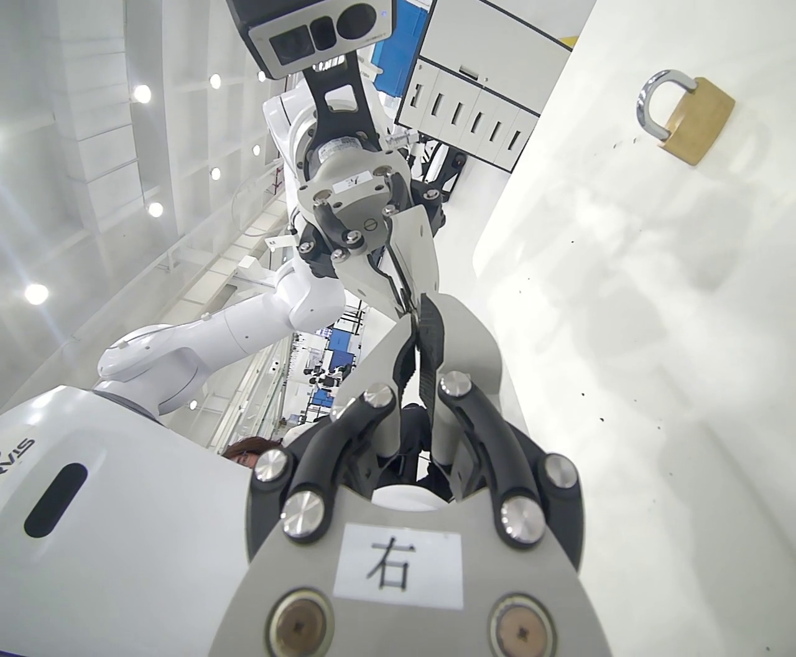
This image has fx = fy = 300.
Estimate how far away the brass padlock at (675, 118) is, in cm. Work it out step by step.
Actual span ≈ 4.1 cm
Endpoints: (660, 141), (703, 78)
Span in pixels = √((703 − 660)² + (141 − 78)²) = 76 px
Depth = focal length × actual span / span in pixels = 300 × 4.1 / 76 = 16.2 cm
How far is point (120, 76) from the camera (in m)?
2.58
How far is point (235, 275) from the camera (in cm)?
493.1
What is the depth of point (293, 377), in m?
5.13
